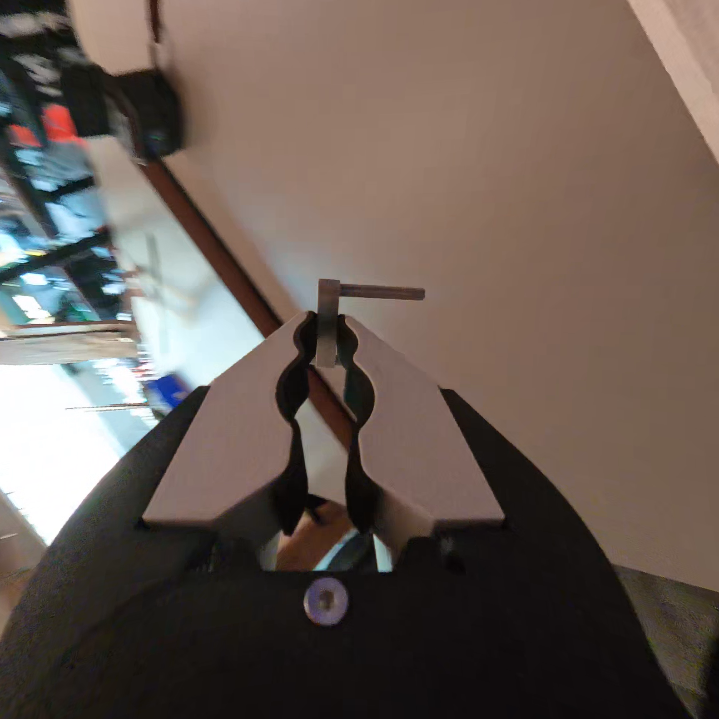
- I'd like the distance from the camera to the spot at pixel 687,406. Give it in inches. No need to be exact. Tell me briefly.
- Maybe 8 in.
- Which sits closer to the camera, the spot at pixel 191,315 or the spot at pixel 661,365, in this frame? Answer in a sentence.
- The spot at pixel 661,365 is closest.
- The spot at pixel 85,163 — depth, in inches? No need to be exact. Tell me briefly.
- 106 in.
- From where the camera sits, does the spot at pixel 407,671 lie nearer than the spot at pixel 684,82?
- yes
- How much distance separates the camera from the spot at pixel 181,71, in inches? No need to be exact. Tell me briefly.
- Close to 13 in.
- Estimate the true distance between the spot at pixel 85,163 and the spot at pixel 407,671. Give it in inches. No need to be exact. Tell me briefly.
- 148 in
